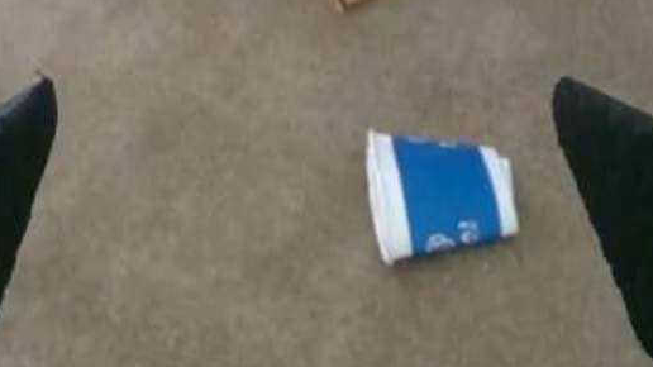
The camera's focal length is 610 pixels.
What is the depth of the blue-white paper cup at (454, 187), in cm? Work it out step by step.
Physical span ≈ 12.0 cm
Edge pixels: (369, 198), (511, 181)
Span in pixels = sqrt((511 - 369)^2 + (198 - 181)^2) = 143 px
Depth = focal length * physical span / span in pixels = 610 * 12.0 / 143 = 51.2 cm
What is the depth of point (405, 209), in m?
0.498
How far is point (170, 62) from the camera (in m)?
0.684
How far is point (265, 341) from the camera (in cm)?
46.6
